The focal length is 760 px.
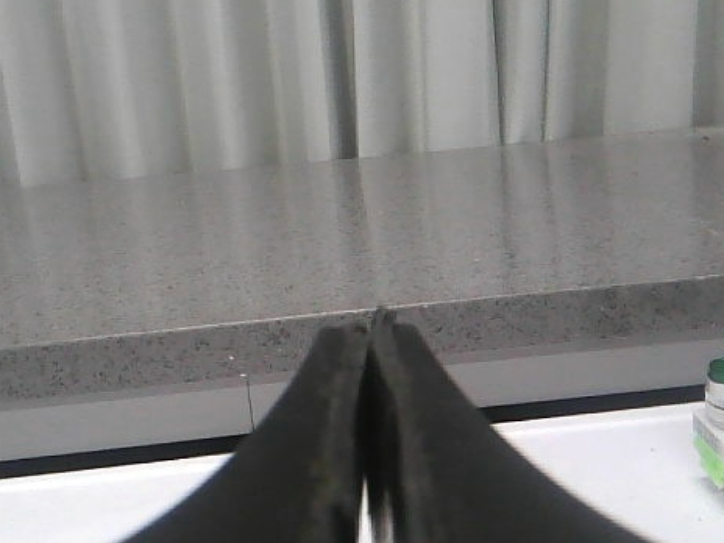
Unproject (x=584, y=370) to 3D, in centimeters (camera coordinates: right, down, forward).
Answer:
(15.6, 6.9, 54.8)

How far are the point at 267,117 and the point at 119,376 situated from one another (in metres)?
0.64

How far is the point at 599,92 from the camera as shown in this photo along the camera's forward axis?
1.16 meters

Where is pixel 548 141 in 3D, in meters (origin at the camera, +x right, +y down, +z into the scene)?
(0.271, -0.189, 1.099)

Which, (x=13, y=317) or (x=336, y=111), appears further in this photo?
(x=336, y=111)

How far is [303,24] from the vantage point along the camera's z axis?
1041mm

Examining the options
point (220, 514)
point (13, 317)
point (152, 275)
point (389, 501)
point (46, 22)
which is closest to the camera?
point (220, 514)

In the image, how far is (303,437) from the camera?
87 mm

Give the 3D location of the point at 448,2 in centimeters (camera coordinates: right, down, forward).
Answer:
(12.1, -37.5, 104.0)

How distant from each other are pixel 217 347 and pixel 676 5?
35.19 inches

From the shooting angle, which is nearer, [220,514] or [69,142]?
[220,514]

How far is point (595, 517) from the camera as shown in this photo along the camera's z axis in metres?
0.07

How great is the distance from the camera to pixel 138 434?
0.56 meters

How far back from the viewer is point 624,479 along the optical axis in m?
0.48

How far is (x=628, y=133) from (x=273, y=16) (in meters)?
0.56

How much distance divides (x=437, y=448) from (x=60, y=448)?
53.1 centimetres

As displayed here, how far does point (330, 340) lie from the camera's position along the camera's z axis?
4.63 inches

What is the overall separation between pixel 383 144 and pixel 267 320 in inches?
25.04

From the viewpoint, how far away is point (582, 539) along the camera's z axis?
2.66 inches

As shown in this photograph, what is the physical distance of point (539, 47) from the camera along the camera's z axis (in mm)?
1073

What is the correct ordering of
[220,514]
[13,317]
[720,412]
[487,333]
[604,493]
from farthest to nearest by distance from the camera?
[13,317] → [487,333] → [604,493] → [720,412] → [220,514]

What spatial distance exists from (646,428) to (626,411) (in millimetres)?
26

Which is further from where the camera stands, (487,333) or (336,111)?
(336,111)
